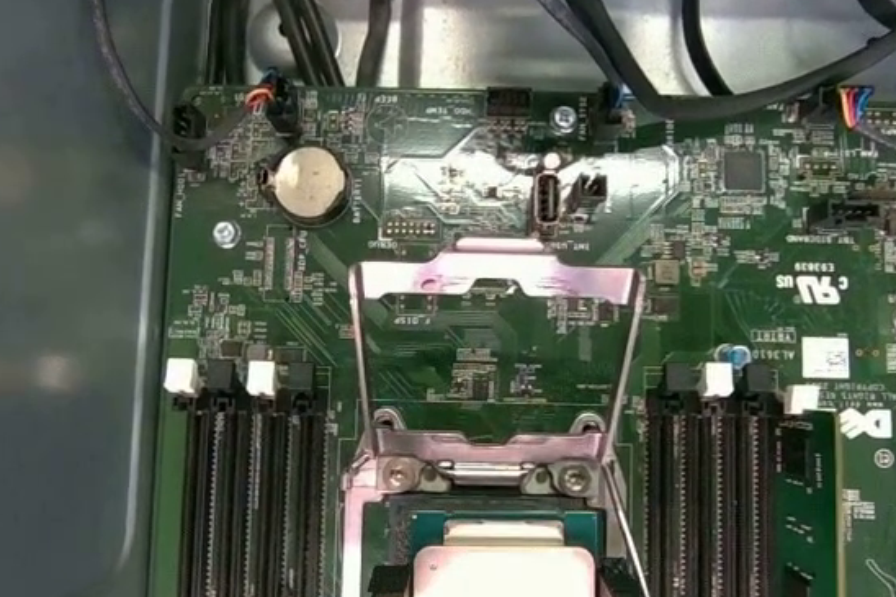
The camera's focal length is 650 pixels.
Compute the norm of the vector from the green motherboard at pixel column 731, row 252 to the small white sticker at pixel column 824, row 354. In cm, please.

About 3.8 cm.

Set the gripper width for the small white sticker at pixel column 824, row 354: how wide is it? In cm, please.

roughly 1.3 cm

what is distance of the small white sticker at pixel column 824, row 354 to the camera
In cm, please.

I'd estimate 18.0 cm.

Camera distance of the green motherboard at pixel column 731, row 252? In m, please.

Maybe 0.183 m.

